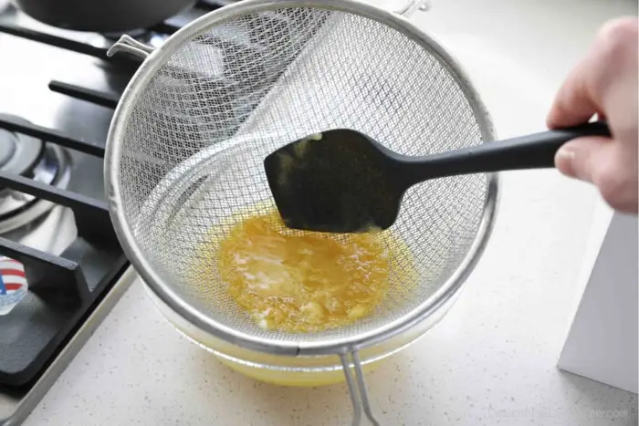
Prompt: Camera-to-black silicone spatula at (384, 174) range? Give it in millimeters.
Response: 510 mm

Prompt: width check, the fine mesh screen at (271, 112) vs 100 mm: is it wider
(Y/N)
Response: Y

